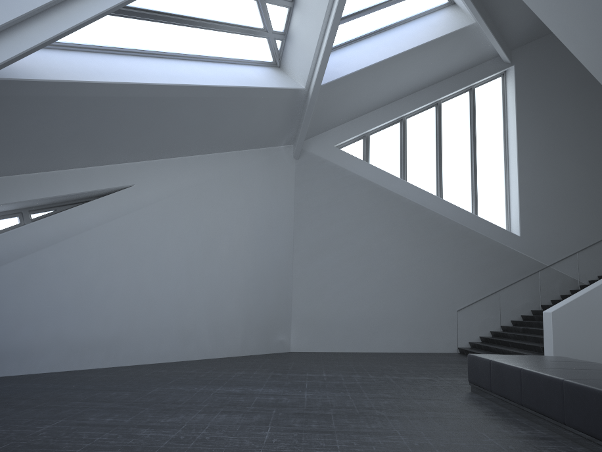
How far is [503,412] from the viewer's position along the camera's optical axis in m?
7.23

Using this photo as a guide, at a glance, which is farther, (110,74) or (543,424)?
(110,74)

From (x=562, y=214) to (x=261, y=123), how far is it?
1099 cm

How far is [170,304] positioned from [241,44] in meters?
6.38

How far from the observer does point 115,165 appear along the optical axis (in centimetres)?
1190

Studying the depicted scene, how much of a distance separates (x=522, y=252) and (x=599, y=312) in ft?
24.2

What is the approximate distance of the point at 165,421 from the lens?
6120mm

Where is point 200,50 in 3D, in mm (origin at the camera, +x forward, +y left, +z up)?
(13065, 2270, 3950)

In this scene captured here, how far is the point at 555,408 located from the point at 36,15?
8.32 m

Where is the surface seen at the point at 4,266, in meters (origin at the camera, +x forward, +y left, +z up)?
(9.55, 4.85, -0.67)

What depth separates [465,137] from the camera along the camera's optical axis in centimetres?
1958

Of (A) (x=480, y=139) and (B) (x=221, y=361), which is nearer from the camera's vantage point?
(B) (x=221, y=361)

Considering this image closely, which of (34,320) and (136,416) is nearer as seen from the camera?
(136,416)

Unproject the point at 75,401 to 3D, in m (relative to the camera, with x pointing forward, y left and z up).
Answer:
(7.26, 2.79, -2.17)

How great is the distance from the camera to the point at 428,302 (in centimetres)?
1777

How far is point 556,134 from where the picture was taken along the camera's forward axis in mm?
19826

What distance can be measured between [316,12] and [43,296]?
8.80 meters

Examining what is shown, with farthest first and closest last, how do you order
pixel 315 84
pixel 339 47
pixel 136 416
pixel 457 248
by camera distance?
pixel 457 248
pixel 339 47
pixel 315 84
pixel 136 416

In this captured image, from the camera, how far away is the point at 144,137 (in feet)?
39.3

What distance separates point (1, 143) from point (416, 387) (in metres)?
7.80

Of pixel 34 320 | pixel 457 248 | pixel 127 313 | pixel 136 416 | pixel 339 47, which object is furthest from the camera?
pixel 457 248

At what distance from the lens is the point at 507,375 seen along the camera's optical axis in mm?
7422

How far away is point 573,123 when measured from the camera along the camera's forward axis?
20078 millimetres
